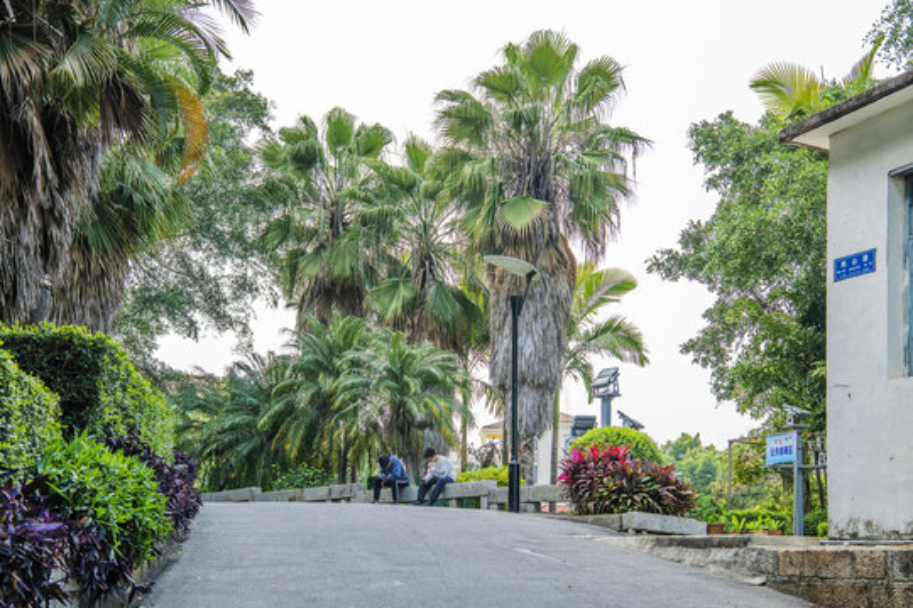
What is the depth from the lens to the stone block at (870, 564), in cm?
814.1
